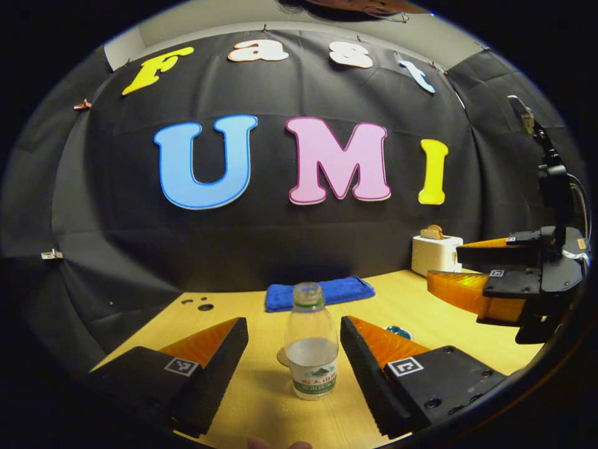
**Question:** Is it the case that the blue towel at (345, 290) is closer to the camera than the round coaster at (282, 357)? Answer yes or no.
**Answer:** No

